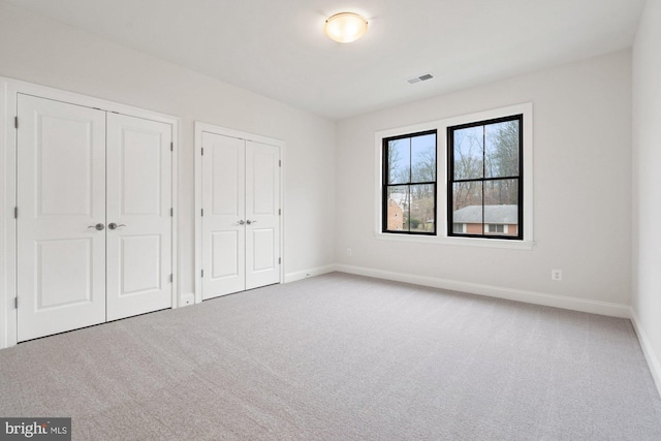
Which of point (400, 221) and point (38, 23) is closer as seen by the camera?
point (38, 23)

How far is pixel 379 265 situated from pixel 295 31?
3697mm

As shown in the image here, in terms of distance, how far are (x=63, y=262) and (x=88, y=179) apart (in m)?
0.81

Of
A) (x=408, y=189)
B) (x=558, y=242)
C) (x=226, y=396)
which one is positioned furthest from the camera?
(x=408, y=189)

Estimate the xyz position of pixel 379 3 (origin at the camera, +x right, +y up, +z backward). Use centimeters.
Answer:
(41, 180, -259)

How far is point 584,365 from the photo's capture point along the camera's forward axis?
2.33m

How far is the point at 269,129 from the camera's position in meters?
4.75

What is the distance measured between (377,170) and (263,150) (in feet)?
6.37

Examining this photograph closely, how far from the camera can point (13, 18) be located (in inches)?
104

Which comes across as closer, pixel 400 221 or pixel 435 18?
pixel 435 18

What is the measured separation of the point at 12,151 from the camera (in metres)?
2.63

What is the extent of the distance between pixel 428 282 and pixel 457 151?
200 cm

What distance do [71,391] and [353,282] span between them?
363 centimetres

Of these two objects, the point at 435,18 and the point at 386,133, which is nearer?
the point at 435,18

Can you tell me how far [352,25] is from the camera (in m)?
2.78

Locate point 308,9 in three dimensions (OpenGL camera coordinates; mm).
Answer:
(-191, 1816, -2691)

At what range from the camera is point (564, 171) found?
3.61 metres

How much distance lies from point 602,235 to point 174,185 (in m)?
4.84

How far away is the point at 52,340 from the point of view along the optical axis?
2.73m

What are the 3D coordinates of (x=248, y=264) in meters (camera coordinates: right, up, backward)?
(-1.19, -0.64, -4.51)

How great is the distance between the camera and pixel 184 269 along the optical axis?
12.4 feet

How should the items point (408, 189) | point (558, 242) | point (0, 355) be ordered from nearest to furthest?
point (0, 355)
point (558, 242)
point (408, 189)

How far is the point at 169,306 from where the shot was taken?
3652 millimetres
